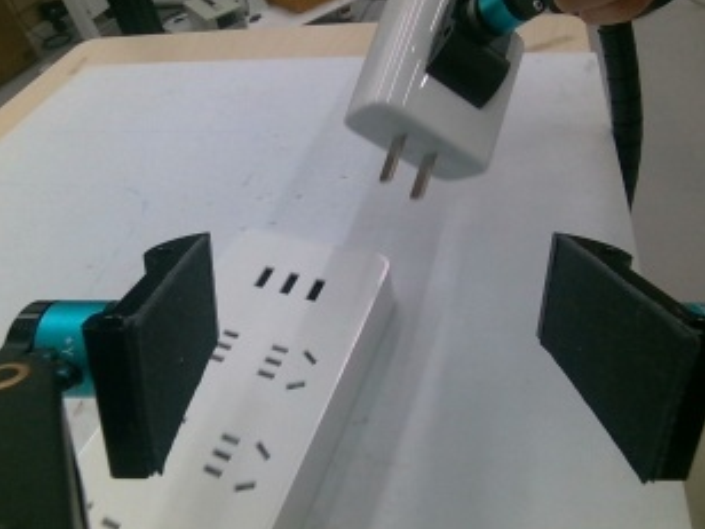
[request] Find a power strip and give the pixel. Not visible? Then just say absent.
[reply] (307, 319)
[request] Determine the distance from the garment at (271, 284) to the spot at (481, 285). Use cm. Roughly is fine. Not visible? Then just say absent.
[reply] absent
